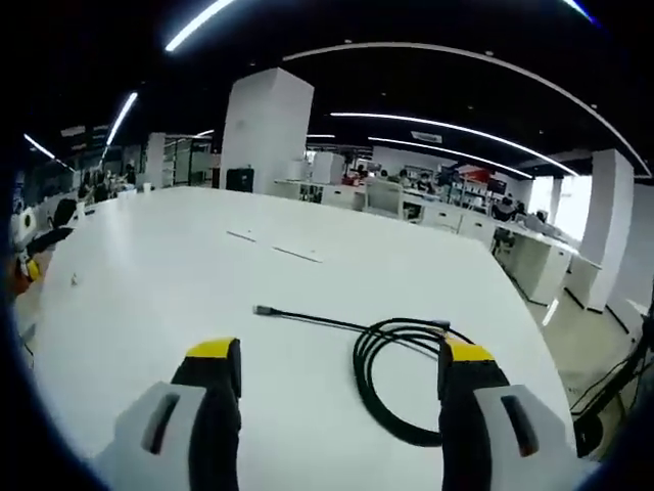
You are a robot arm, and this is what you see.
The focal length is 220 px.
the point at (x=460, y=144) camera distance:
4.624 meters
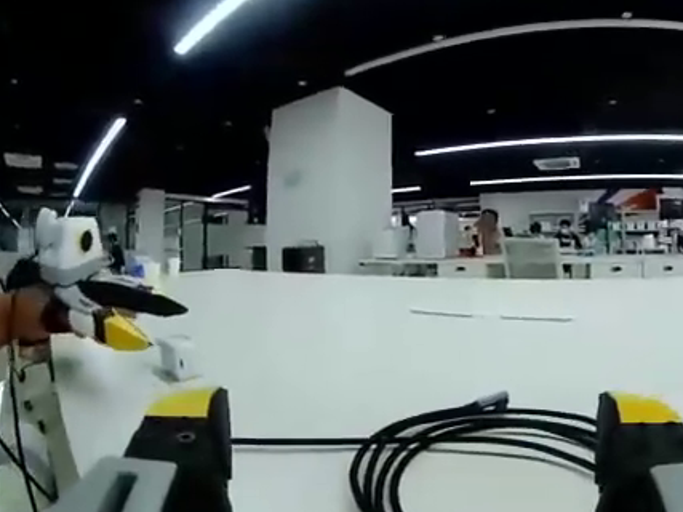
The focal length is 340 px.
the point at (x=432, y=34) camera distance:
2.488 meters
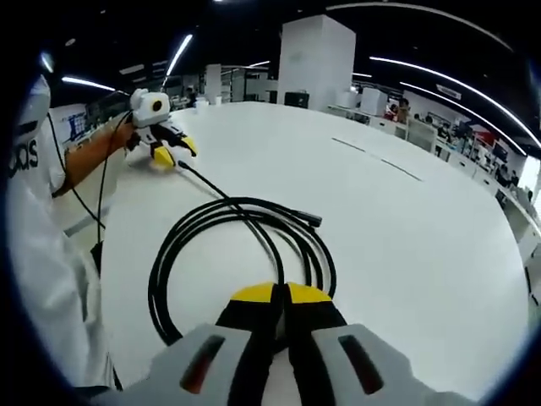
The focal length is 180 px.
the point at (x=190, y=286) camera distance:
0.125 meters
